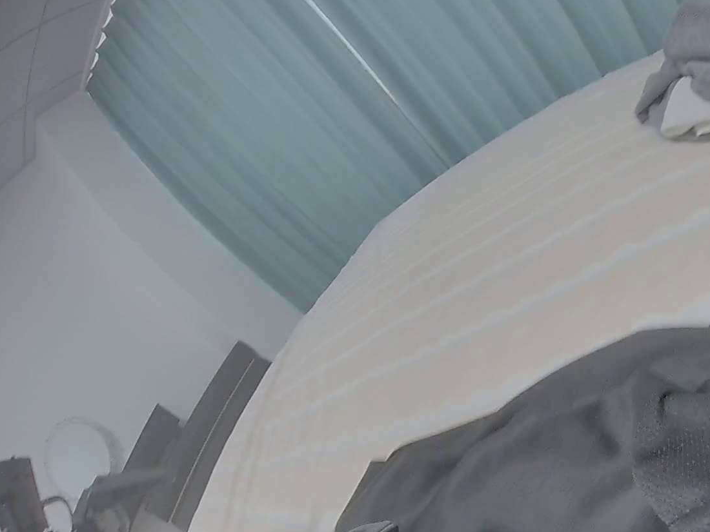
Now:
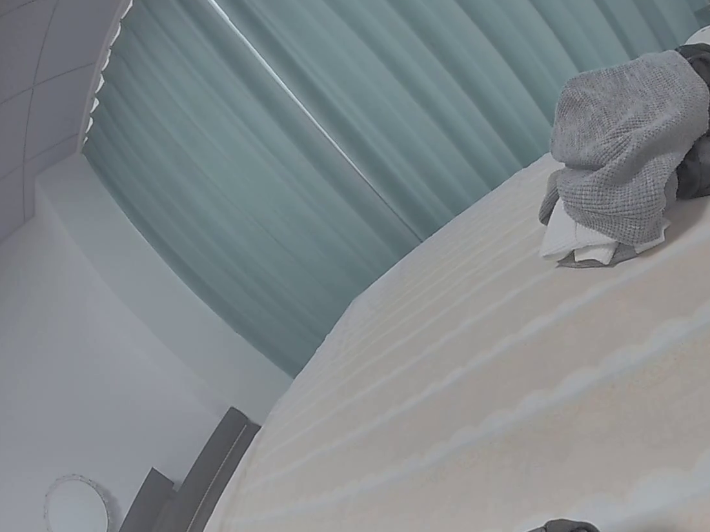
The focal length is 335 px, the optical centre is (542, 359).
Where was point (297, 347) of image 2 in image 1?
[309, 277]
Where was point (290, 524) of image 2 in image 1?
[370, 390]
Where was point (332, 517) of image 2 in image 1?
[446, 358]
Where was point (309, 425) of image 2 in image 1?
[367, 313]
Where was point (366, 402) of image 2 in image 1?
[456, 269]
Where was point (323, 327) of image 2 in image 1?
[339, 259]
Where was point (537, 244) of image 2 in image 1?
[635, 135]
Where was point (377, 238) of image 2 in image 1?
[402, 165]
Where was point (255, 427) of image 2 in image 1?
[266, 358]
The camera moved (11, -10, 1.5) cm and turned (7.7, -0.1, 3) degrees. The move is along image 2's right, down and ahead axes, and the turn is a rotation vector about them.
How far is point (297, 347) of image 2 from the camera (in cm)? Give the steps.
Same point in image 1: (309, 277)
Lens distortion: too large to triangulate
Depth ≈ 197.7 cm
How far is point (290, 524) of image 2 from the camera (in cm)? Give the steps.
Same point in image 1: (370, 390)
Lens distortion: too large to triangulate
Depth ≈ 29.3 cm
